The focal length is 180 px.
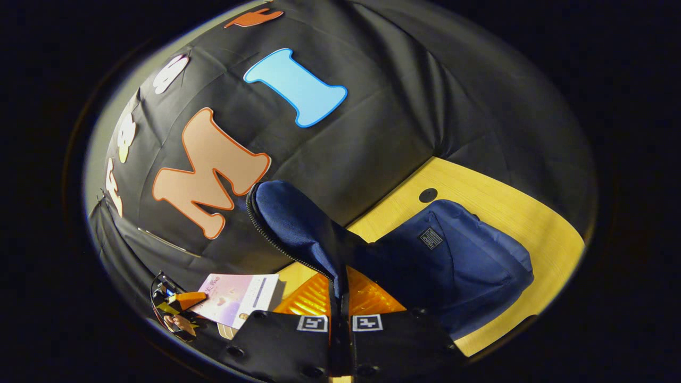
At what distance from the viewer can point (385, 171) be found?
1.625 ft

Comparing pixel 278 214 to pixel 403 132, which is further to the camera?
pixel 403 132

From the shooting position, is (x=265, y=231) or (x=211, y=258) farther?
(x=211, y=258)

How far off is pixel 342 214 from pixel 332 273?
0.418 meters

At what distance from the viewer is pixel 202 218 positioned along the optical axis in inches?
15.77

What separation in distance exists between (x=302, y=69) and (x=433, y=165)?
1.680 feet

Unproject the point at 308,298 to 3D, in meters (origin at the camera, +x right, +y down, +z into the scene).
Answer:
(-0.020, 0.073, 0.087)

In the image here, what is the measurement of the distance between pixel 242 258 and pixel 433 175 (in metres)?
0.723

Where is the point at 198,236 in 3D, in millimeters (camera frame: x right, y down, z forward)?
(-494, 159, 423)

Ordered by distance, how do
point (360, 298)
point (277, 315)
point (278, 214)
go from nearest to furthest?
point (277, 315) → point (360, 298) → point (278, 214)

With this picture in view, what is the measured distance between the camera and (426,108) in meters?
0.416

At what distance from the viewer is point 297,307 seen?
0.253 feet

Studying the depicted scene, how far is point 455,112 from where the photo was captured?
42.3cm

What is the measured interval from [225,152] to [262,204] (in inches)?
14.73

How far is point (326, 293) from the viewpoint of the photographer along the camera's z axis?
95mm

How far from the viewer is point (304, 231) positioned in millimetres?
113

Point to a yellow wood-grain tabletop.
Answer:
(511, 213)

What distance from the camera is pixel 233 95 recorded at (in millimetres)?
311
